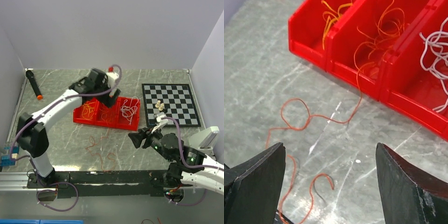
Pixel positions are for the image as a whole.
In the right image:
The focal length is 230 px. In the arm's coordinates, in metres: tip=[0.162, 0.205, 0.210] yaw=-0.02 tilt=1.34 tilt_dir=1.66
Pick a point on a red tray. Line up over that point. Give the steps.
Red tray: pixel (422, 106)
Going straight down, the gripper lands at: (394, 191)
Gap right in the image ≈ 0.056 m
Gap up in the image ≈ 0.101 m
Image right, in the arm's axes = (cos(yaw), sin(yaw)) = (cos(-0.02), sin(-0.02)) = (1.000, -0.020)
Image up, in the arm's axes = (-sin(yaw), cos(yaw)) = (0.020, 1.000)
Move = gap right · image right + gap up · image up = 0.056 · (1.000, -0.020) + 0.101 · (0.020, 1.000) = (0.058, 0.100) m
Goal = tip + move = (0.162, 0.205) + (0.058, 0.100) = (0.220, 0.305) m
Length of the move = √(0.058² + 0.100²) = 0.116 m
Lined up before moving (within 0.02 m)? 0.116 ≥ 0.02, so no
